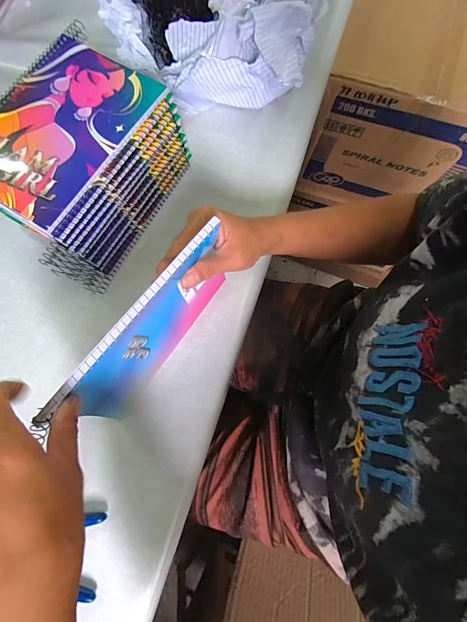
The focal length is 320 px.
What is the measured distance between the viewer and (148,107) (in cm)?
30.9

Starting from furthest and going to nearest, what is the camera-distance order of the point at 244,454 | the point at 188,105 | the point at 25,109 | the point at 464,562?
the point at 244,454 → the point at 188,105 → the point at 25,109 → the point at 464,562

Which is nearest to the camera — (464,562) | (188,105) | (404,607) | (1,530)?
(1,530)

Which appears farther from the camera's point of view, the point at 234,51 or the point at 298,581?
the point at 298,581

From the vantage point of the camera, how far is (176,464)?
34.4 centimetres

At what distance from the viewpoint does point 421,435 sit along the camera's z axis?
0.212m

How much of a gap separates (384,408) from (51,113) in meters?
0.410

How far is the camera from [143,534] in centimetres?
33.0

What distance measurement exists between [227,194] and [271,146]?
0.094 metres

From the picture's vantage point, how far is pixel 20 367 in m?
0.356

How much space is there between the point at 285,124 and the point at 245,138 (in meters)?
0.059

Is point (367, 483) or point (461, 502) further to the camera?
point (367, 483)

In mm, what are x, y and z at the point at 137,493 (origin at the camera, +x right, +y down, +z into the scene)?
(-100, 183, 337)

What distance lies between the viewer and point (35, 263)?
14.90 inches

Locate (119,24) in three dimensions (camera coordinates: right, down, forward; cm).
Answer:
(-15.9, -40.1, 40.2)

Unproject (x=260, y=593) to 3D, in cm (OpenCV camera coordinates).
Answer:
(3.3, 38.4, 47.9)

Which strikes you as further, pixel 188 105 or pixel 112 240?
pixel 188 105

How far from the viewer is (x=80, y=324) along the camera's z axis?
1.209ft

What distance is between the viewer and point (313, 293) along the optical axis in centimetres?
50.5

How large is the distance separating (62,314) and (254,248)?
0.245 meters

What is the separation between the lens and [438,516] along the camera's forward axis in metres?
0.200

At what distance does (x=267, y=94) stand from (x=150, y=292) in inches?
13.96

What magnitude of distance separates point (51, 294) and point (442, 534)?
406 mm
